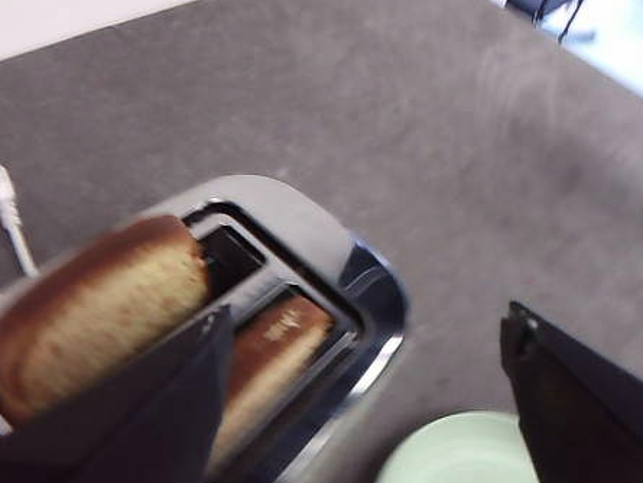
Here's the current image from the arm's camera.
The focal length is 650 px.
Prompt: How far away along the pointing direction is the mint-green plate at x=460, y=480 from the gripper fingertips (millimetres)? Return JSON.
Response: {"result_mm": 268}

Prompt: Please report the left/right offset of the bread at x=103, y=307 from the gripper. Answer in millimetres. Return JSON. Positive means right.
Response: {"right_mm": -120}

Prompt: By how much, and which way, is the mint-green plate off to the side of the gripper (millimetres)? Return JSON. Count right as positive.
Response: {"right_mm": 65}

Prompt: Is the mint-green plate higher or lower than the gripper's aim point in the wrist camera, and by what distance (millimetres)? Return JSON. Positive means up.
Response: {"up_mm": -291}

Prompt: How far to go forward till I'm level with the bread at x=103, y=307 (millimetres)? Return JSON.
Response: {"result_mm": 152}

